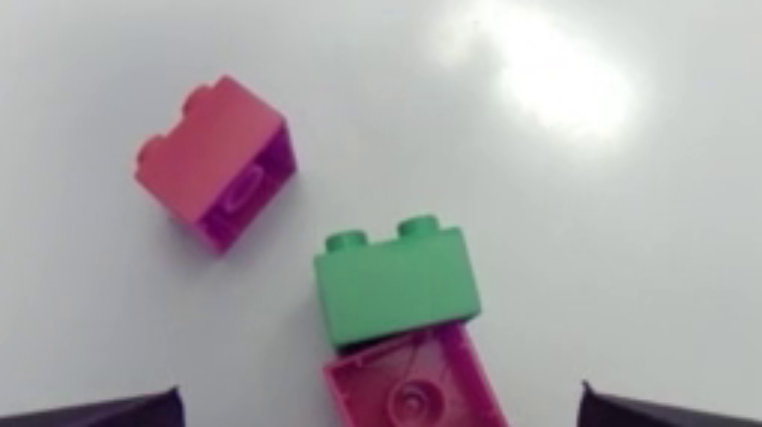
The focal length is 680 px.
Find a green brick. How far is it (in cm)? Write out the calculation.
Pixel: (395, 285)
Edge pixels: (322, 294), (467, 262)
Apparent size = √((467 - 322)² + (294 - 262)²) = 148 px
Actual size ≈ 3.1 cm
Distance from the camera = focal length × actual size / apparent size = 680 × 3.1 / 148 = 14.2 cm
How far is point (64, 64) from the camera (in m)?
0.182
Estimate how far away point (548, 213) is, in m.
0.174
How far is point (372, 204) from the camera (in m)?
0.174
